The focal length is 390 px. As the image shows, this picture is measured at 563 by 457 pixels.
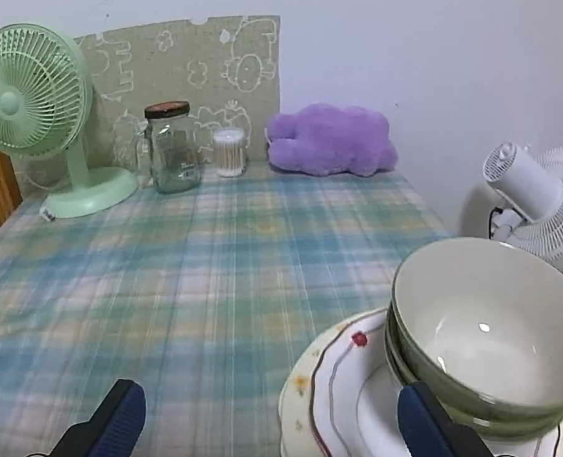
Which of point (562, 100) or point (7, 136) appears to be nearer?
point (7, 136)

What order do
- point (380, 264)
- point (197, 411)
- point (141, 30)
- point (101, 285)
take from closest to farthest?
1. point (197, 411)
2. point (101, 285)
3. point (380, 264)
4. point (141, 30)

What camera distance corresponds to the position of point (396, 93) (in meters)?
0.700

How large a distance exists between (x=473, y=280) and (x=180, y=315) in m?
0.266

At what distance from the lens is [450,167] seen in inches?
31.08

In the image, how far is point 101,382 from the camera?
0.282 meters

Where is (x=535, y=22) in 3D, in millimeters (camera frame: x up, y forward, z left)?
(479, 625, -552)

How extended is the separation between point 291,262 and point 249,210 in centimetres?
14.1

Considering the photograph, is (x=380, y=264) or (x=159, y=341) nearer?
(x=159, y=341)

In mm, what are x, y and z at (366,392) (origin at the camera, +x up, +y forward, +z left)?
(-114, 250, -61)

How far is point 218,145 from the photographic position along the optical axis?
0.637m

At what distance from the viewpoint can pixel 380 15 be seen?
0.623m

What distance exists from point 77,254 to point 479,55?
80.9cm

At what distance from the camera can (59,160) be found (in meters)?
0.683

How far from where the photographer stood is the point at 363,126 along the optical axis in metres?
0.650

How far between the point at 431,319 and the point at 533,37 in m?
0.802

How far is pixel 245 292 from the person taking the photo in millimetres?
391

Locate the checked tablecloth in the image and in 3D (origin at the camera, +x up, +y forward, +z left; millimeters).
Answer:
[180, 306], at (-77, 371, 101)

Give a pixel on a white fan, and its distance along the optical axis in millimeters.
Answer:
(549, 200), 606 millimeters
